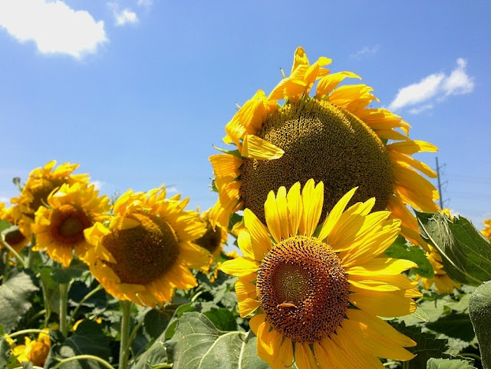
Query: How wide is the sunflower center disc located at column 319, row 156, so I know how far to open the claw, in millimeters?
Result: The sunflower center disc located at column 319, row 156: about 147 millimeters.
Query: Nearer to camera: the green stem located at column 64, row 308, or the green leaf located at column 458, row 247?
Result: The green leaf, I think.
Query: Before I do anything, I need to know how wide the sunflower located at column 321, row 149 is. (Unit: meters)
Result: Close to 0.225 meters.
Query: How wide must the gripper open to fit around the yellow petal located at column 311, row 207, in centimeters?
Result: 1.8 centimeters
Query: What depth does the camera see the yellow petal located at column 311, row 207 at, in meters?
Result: That's 0.644 meters.
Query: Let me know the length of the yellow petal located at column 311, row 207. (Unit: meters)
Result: It comes to about 0.054 meters.
